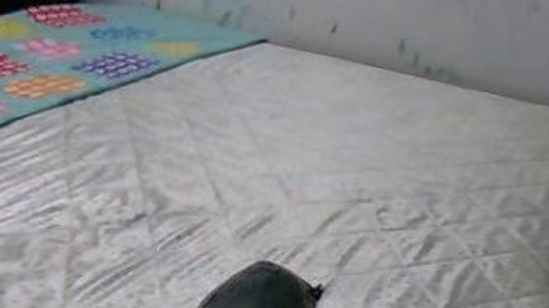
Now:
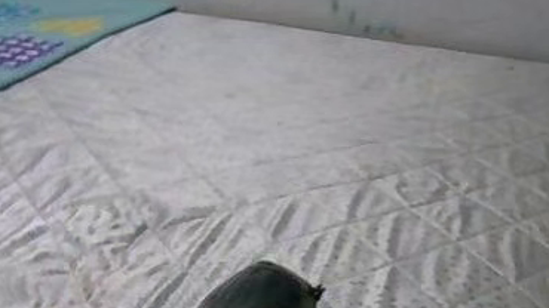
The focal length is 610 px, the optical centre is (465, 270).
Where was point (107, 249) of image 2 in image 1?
[103, 228]
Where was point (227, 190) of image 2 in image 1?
[226, 194]
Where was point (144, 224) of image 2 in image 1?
[144, 213]
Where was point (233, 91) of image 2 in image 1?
[278, 113]
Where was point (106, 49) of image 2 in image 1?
[192, 69]
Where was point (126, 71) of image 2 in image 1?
[199, 88]
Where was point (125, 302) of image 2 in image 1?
[92, 272]
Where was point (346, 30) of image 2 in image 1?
[409, 69]
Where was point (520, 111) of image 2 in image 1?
[537, 158]
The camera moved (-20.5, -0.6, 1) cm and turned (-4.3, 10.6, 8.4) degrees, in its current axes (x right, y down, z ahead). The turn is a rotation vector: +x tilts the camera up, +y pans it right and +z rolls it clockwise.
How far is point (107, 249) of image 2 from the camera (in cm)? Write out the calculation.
In image 1: (103, 228)
Lens distortion: small
With the camera's turn undone = (103, 228) rotated by (4.3, -10.6, -8.4) degrees = (-79, 243)
Disparity in x = -79 - 107 = -186 px
Pixels from centre = -79 - 465 = -544 px
Depth = (focal length × move right - pixels from centre × move ahead) / disparity = (610 × (-20.5) - (-544) × 1) / (-186) = (-12505 - (-544)) / (-186) = -11961 / (-186) = 64.3 cm
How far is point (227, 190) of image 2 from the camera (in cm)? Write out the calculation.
In image 1: (226, 194)
Lens distortion: small
With the camera's turn undone = (226, 194) rotated by (4.3, -10.6, -8.4) degrees = (67, 186)
Disparity in x = 67 - 227 = -160 px
Pixels from centre = 67 - 465 = -398 px
Depth = (focal length × move right - pixels from centre × move ahead) / disparity = (610 × (-20.5) - (-398) × 1) / (-160) = (-12505 - (-398)) / (-160) = -12107 / (-160) = 75.7 cm
